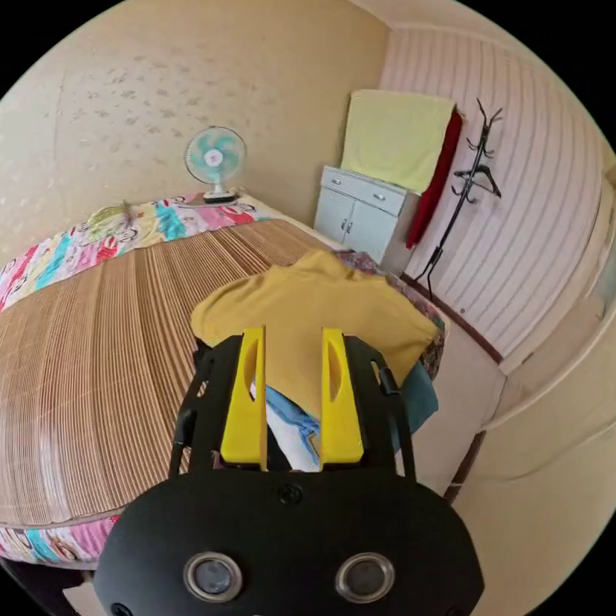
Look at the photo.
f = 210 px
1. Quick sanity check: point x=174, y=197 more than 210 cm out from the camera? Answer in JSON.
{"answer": false}
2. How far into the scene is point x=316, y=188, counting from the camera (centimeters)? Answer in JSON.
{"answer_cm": 194.3}
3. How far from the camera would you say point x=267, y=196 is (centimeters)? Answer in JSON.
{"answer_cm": 169.9}
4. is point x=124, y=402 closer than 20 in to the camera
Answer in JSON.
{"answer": true}
